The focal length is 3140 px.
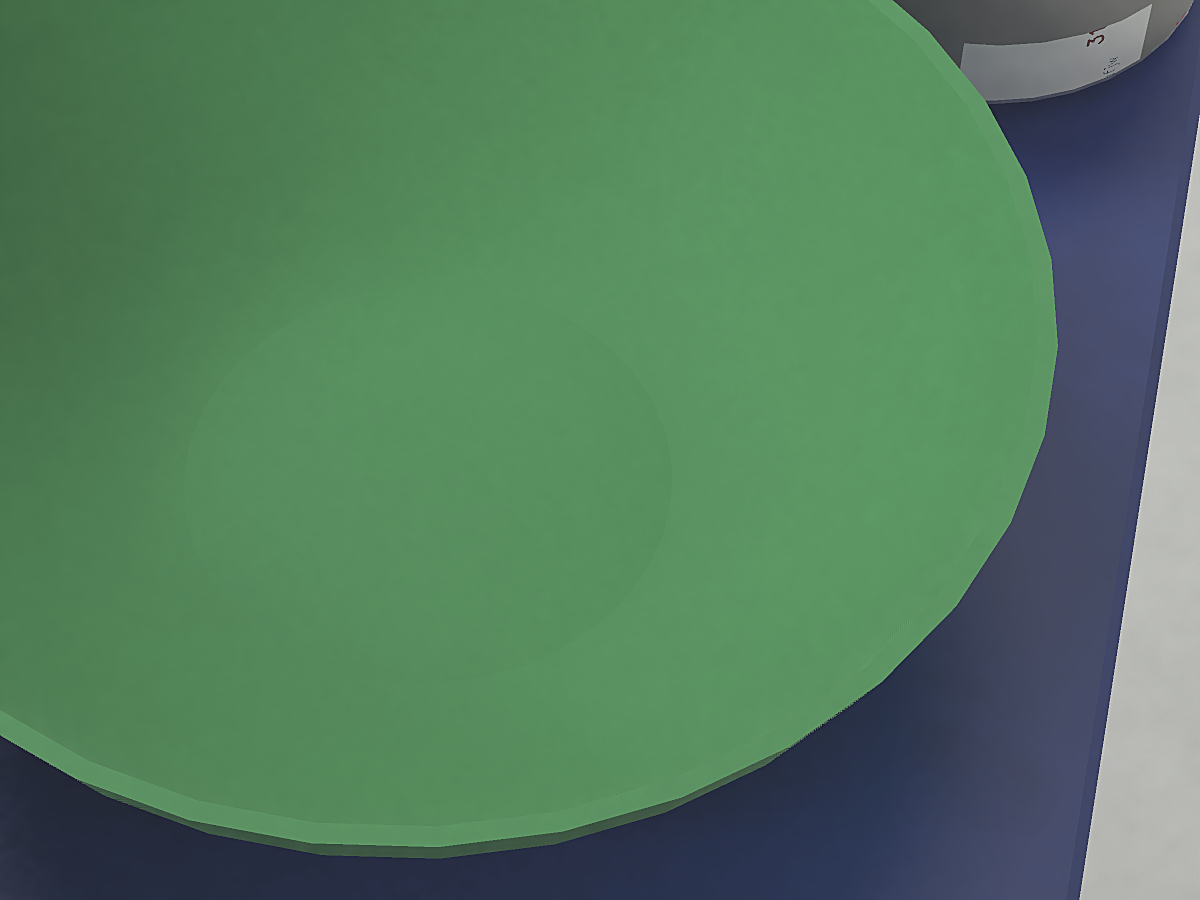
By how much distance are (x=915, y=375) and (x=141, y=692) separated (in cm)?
12.5

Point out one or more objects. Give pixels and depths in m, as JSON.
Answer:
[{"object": "bowl", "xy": [490, 398], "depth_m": 0.500}]

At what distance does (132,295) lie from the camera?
19.80 inches

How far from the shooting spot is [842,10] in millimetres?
491

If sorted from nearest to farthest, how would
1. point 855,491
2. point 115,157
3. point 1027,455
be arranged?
point 1027,455, point 855,491, point 115,157

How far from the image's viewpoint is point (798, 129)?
1.643ft

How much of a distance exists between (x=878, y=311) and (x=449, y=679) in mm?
88

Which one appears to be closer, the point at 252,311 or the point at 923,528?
the point at 923,528

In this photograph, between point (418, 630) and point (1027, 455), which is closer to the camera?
point (1027, 455)

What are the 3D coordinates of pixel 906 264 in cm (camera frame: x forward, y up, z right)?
(48.5, 2.9, 4.7)

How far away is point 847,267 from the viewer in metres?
0.494

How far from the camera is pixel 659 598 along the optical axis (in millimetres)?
477

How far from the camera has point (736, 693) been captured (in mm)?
452

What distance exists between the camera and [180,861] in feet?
1.492

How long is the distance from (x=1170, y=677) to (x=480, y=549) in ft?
3.753

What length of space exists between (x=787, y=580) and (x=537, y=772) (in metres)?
0.050

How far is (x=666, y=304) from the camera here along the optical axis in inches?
20.05

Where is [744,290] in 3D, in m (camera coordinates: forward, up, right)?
(0.504, 0.026, 0.023)
